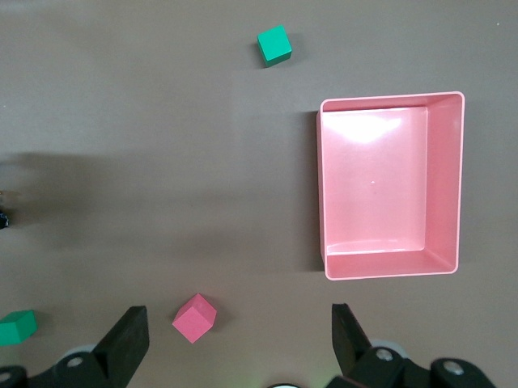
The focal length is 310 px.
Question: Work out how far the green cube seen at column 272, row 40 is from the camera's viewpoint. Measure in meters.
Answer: 0.556 m

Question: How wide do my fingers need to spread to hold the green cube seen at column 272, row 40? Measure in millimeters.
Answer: 52 mm

